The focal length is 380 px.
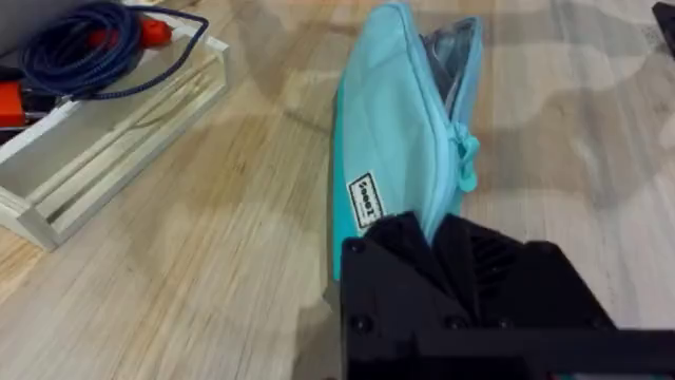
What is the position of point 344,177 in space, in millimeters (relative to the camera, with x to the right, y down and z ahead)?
(7, -11, 257)

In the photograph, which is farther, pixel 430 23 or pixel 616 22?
pixel 616 22

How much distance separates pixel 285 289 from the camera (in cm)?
24.0

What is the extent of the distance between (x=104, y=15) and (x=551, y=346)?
1.046ft

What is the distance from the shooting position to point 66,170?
0.248m

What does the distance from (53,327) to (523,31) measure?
0.537m

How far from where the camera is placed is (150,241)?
24.3cm

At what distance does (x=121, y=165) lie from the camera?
261 mm

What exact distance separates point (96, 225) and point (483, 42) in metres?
0.423

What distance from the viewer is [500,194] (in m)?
0.314

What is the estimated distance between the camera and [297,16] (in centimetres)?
40.7

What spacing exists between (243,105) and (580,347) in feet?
0.956

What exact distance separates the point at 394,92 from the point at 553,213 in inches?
7.07

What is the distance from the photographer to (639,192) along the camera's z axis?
1.128 ft

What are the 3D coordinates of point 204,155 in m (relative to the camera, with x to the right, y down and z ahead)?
(-0.097, -0.028, 0.286)

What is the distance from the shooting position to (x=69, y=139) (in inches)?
9.58

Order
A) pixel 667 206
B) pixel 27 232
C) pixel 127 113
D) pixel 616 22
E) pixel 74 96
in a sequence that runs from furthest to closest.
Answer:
pixel 616 22 → pixel 667 206 → pixel 127 113 → pixel 74 96 → pixel 27 232

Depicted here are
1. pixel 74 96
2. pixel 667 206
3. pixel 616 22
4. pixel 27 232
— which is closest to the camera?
pixel 27 232

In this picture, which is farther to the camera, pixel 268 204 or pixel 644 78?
pixel 644 78

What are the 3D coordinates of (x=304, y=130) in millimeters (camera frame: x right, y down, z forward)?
(-25, -52, 318)

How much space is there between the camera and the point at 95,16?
0.866ft

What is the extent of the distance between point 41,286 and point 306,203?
0.164 m

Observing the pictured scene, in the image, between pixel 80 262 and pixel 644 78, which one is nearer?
pixel 80 262
